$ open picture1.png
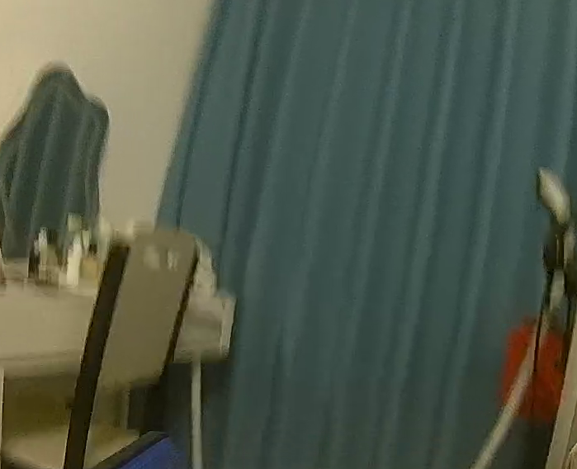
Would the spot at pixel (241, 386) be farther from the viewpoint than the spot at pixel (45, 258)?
Yes.
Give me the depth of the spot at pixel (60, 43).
1.60 m.
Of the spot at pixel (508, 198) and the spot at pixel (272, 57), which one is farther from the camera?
The spot at pixel (272, 57).
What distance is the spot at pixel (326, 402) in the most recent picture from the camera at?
1.72 m.
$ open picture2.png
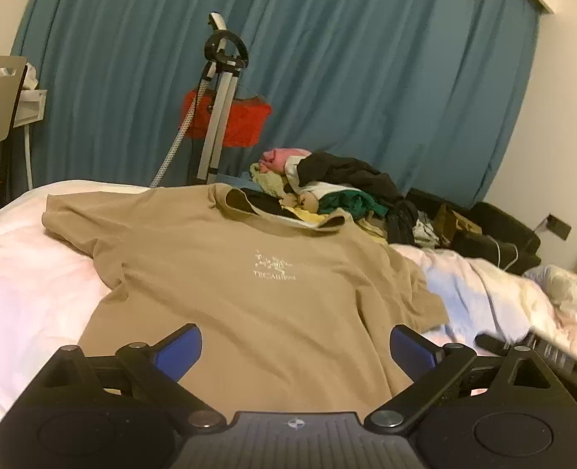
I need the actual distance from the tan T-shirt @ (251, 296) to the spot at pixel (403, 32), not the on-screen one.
1.63 m.
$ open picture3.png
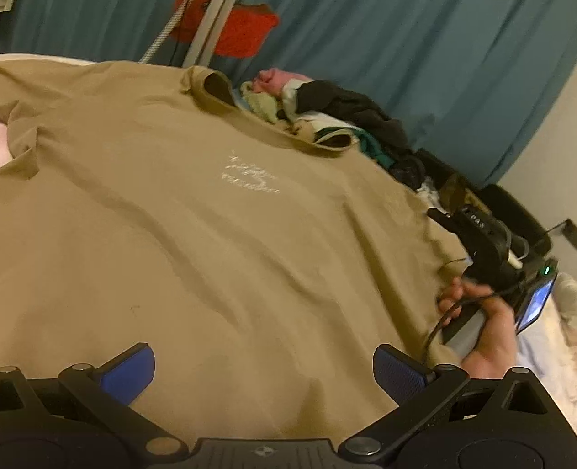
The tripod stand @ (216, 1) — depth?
0.76 m.
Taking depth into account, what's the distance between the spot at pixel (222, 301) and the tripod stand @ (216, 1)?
0.91 m.
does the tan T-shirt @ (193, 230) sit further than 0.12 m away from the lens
Yes.
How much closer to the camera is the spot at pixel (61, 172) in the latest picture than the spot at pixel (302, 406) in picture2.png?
0.04 m.
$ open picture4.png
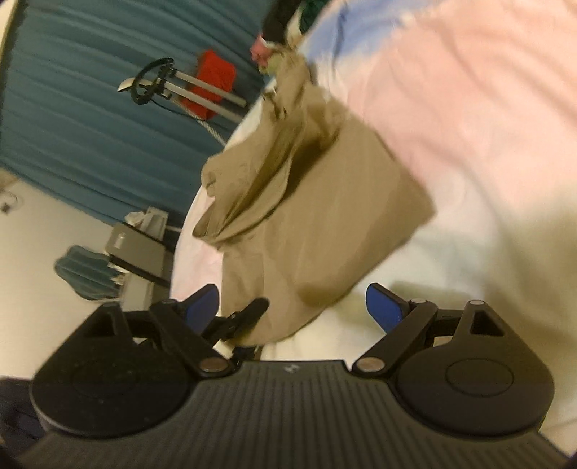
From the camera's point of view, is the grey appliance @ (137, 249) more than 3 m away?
No.
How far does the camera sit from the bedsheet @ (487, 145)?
0.14 m.
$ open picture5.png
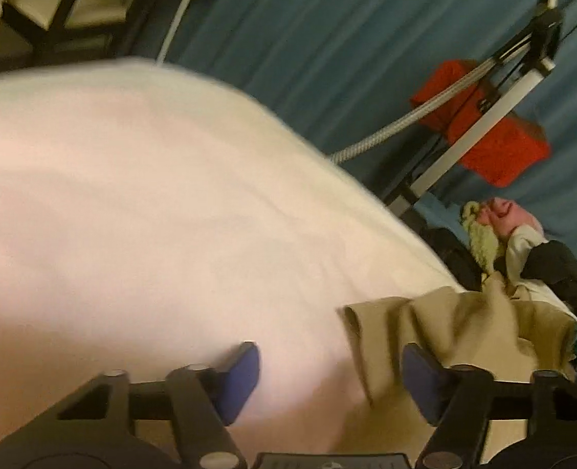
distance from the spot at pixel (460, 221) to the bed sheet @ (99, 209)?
1.08 m.
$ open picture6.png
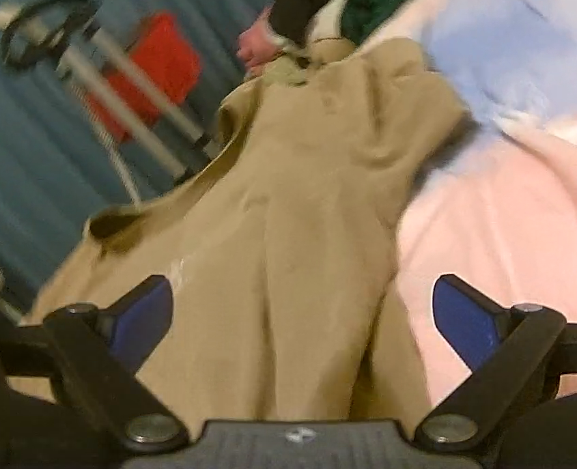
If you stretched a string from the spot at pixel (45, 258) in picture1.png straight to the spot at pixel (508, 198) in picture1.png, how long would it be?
1.25 m.
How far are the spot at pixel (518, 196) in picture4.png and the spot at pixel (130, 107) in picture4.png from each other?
1.81 m.
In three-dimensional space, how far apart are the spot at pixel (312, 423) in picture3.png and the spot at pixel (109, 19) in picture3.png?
1.62 m.
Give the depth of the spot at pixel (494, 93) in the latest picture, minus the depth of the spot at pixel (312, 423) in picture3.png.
0.15 m.
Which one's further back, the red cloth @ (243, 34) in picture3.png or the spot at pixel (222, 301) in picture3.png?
The red cloth @ (243, 34) in picture3.png.
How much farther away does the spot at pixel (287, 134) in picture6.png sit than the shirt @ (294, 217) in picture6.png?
0.08 m.
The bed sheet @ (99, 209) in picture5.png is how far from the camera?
0.16 m.
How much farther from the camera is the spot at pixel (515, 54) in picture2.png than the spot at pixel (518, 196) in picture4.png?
1.23 m.
